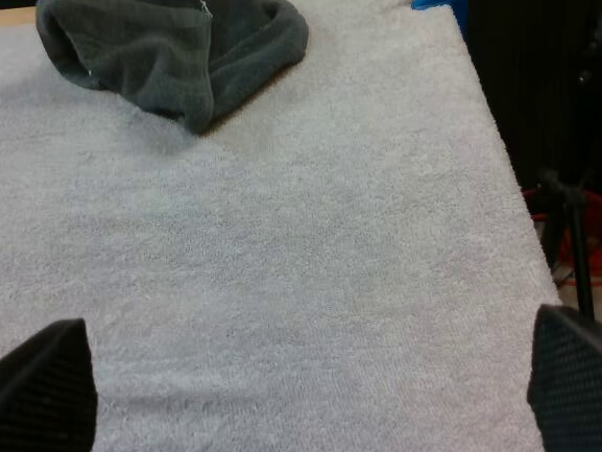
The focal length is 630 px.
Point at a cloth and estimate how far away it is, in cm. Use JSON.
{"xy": [146, 41], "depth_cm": 57.5}
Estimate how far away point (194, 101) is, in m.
0.534
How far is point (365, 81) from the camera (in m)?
0.572
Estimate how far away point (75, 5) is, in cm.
56.5
